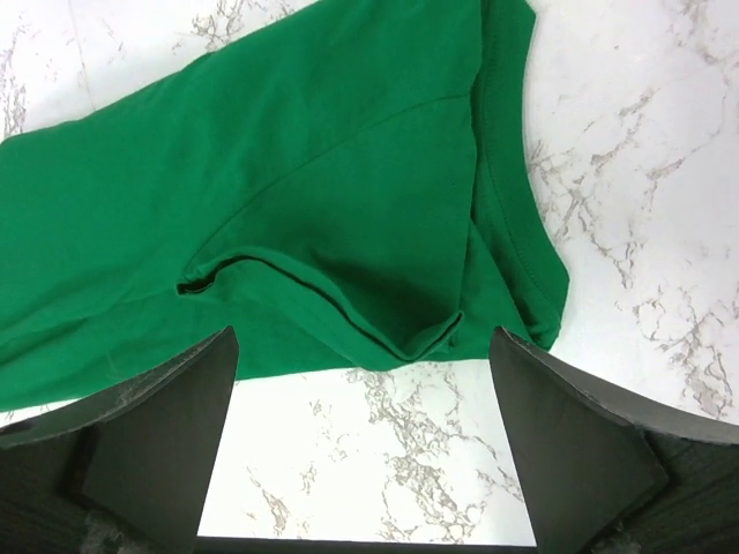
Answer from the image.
end effector to the green cloth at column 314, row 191 axial: 11 cm
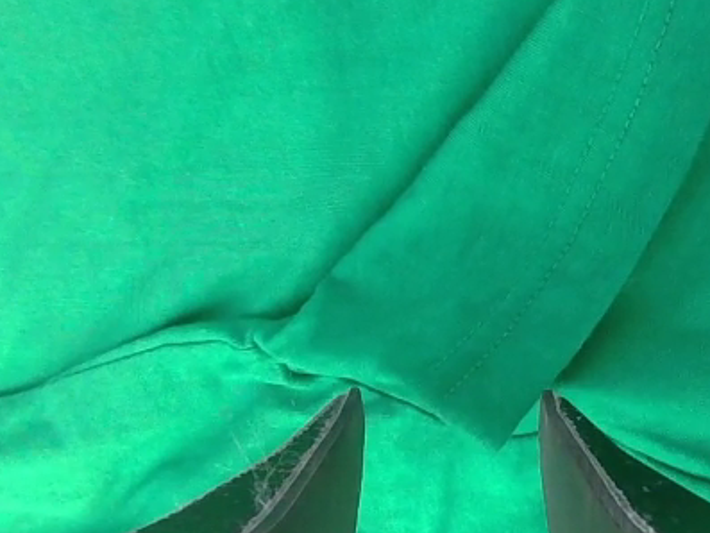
end effector to the green cloth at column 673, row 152 axial: 4 cm
